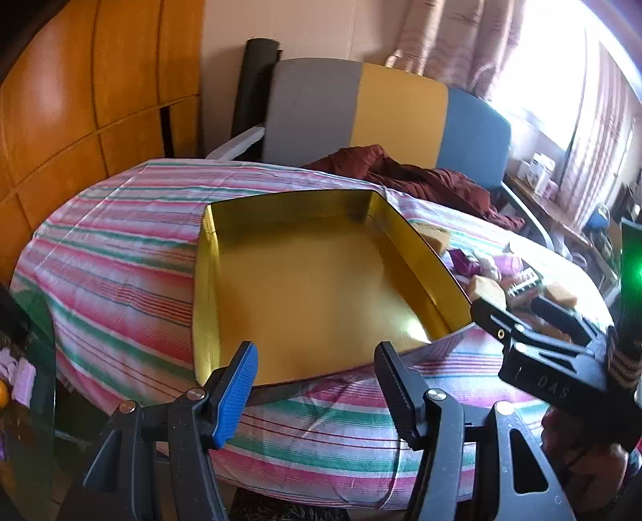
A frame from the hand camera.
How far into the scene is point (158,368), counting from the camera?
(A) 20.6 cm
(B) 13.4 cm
(A)
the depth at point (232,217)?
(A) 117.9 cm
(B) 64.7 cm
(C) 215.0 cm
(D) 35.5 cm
(D)
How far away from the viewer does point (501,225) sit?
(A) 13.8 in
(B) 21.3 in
(B)
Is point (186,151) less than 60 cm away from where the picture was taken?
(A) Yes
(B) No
(B)
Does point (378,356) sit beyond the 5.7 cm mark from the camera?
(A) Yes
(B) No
(A)
